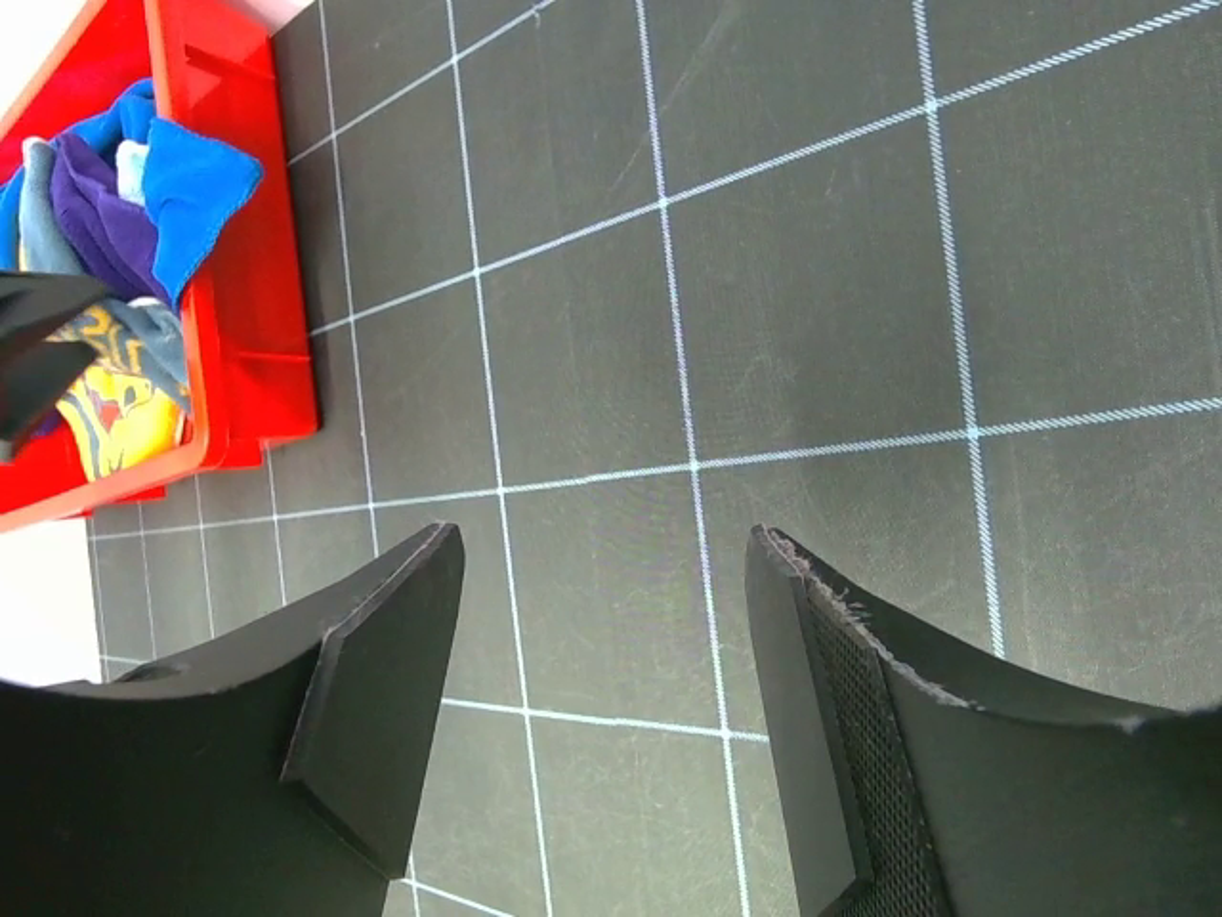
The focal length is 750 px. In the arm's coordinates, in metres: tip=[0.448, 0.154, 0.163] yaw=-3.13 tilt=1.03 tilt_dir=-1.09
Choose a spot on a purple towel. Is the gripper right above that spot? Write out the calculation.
Purple towel: pixel (111, 234)
Going straight down, the gripper lands at: (851, 510)
Gap right in the image ≈ -0.374 m
Gap up in the image ≈ 0.139 m
Image right, in the arm's axes = (cos(yaw), sin(yaw)) = (cos(-3.13), sin(-3.13)) = (-1.000, -0.012)
Image up, in the arm's axes = (-sin(yaw), cos(yaw)) = (0.012, -1.000)
Move = gap right × image right + gap up × image up = -0.374 × (-1.000, -0.012) + 0.139 × (0.012, -1.000) = (0.376, -0.135) m
New position = tip + move = (0.448, 0.154) + (0.376, -0.135) = (0.824, 0.019) m
Distance to move = √(0.376² + (-0.135)²) = 0.400 m
Lined up (within 0.02 m)? 0.400 ≥ 0.02, so no
